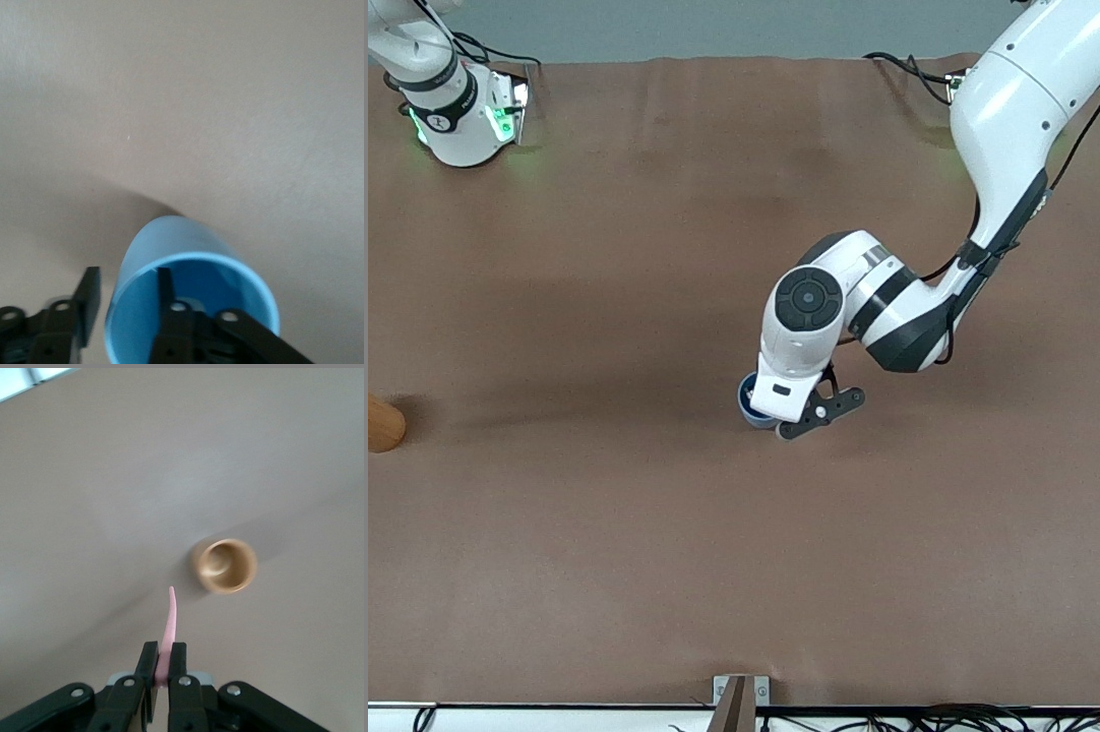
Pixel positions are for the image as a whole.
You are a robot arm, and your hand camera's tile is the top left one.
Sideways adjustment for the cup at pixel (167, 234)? Best guess: 22 mm right.
